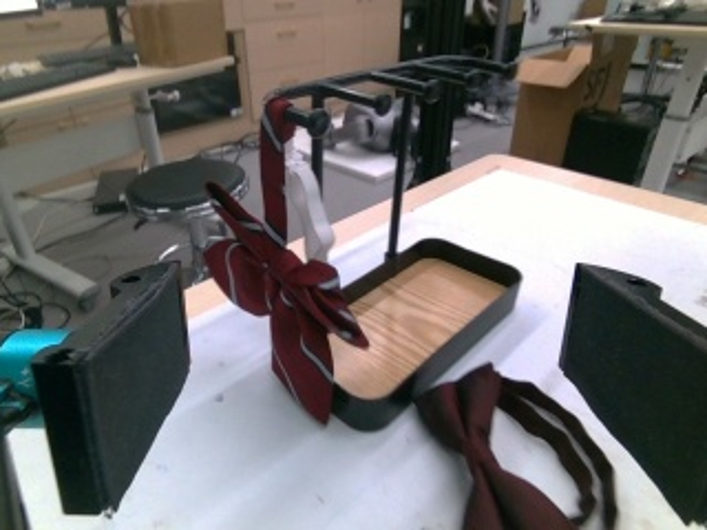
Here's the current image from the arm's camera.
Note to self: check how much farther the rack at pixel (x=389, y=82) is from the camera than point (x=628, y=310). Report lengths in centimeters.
21.0 centimetres
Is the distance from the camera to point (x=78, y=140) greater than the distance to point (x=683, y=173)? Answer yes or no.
no
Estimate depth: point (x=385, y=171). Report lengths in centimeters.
230.9 centimetres
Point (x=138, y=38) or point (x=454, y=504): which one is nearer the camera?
point (x=454, y=504)
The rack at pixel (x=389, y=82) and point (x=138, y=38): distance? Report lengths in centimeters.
141.3 centimetres
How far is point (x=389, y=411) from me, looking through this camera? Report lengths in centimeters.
29.5 centimetres
